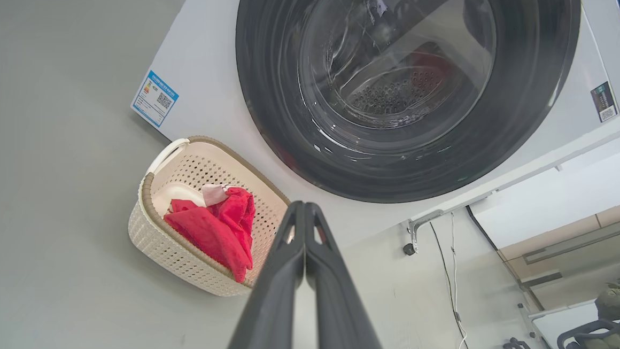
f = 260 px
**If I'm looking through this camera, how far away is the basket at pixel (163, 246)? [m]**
The depth is 0.350 m.

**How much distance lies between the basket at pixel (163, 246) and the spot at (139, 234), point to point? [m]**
Around 0.043 m, point to point.

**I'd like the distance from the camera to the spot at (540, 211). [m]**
2.975 m from the camera.

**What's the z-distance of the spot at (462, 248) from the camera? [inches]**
Close to 82.5 in.

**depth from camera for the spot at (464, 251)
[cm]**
Around 209.2 cm.

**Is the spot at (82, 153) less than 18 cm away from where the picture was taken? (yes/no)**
No.

